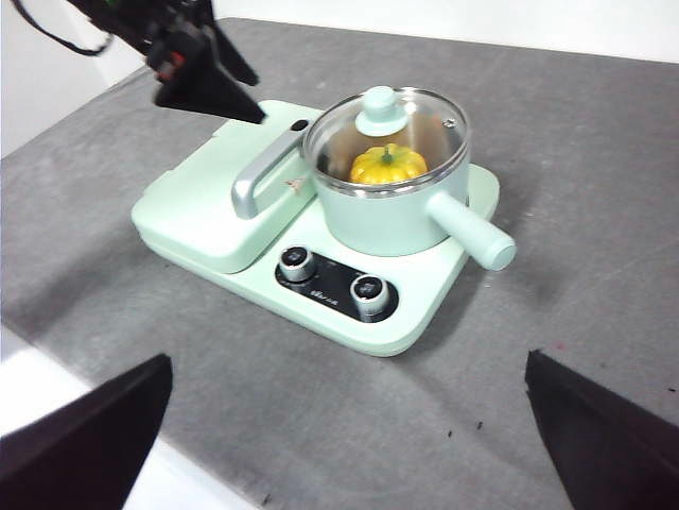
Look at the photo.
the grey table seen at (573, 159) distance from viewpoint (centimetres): 60.3
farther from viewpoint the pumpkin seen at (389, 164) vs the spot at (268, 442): pumpkin seen at (389, 164)
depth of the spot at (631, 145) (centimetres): 60.4
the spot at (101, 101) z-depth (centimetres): 92.5
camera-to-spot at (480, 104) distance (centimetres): 71.5
